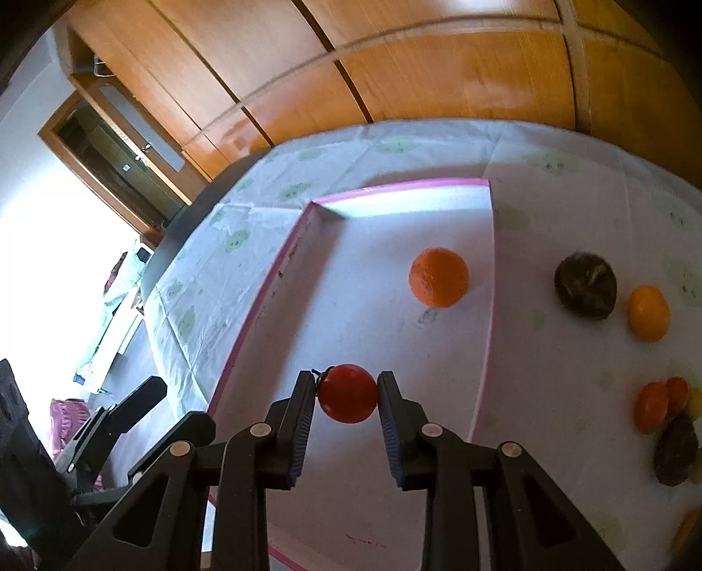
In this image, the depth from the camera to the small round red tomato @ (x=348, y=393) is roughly 11.1 cm.
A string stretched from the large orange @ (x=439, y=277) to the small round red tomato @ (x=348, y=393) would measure 8.8 cm.
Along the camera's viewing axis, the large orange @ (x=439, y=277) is 15.3 cm out.
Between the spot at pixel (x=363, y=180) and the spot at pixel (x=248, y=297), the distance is 19.6 cm.
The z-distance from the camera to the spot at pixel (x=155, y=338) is 37.8 cm.
